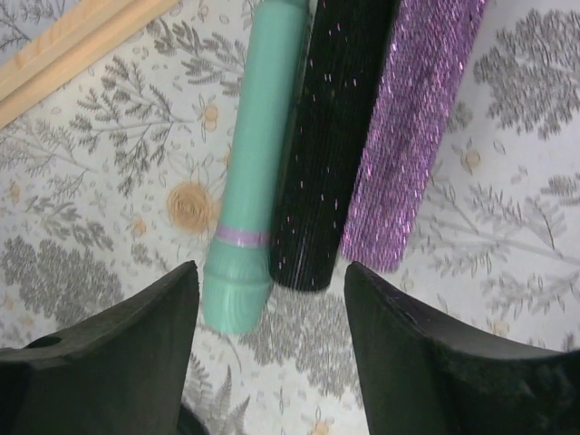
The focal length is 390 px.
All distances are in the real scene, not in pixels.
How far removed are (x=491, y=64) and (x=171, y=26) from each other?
207 millimetres

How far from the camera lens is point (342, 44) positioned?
0.671 ft

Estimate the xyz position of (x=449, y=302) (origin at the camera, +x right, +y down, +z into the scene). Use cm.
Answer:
(9.6, 5.1, 24.0)

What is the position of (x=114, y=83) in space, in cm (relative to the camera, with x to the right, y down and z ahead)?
(-13.6, -10.3, 29.6)

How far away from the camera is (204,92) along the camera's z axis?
0.273m

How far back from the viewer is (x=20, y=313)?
0.376 metres

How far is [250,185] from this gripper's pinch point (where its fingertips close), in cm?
9.5

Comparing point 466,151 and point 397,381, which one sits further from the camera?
point 466,151

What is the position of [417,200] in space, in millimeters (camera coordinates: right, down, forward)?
(67, -9, 211)

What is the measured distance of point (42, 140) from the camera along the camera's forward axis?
1.086 ft

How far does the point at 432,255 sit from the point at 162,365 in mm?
184

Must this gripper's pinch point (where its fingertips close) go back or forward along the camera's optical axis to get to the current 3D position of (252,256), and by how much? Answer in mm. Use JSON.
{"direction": "forward", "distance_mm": 90}

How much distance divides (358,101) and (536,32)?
0.096m

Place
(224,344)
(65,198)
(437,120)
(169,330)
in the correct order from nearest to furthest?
(169,330) < (437,120) < (224,344) < (65,198)

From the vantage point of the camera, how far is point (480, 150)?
22.2 cm

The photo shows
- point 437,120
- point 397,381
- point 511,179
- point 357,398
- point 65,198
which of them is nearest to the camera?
point 397,381

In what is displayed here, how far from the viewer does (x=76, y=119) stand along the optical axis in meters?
0.314

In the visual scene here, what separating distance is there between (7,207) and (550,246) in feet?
1.429

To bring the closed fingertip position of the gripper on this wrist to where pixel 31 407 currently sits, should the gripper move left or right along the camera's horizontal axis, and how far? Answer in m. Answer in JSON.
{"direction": "left", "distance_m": 0.028}

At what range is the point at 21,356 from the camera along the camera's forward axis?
0.061m

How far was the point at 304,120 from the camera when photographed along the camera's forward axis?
0.726 feet

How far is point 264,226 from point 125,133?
14.6 cm

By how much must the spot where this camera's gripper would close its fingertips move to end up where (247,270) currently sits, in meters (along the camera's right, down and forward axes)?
(-0.018, 0.012, 0.089)

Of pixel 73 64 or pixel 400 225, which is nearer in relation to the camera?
pixel 400 225

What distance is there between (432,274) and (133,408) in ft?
0.657

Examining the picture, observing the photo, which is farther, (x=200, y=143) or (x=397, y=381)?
(x=200, y=143)

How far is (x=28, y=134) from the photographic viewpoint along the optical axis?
0.335 m
